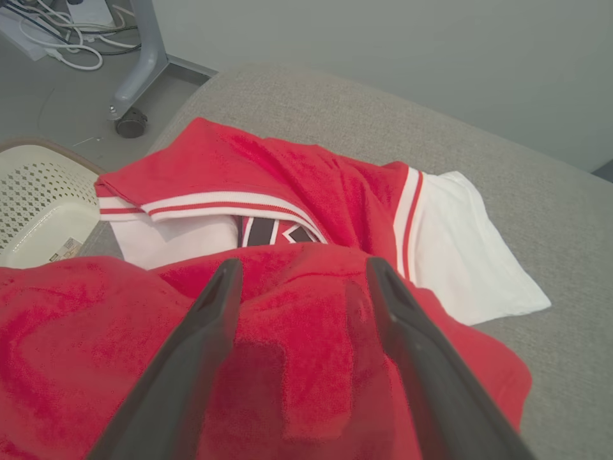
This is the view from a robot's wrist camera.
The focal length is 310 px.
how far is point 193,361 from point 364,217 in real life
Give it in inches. 5.8 in
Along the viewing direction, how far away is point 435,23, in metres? 0.452 m
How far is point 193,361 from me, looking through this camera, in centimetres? 7.0 cm
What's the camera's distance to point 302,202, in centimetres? 19.6 cm
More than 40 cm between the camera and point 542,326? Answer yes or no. no
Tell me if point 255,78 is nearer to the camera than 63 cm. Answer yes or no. yes
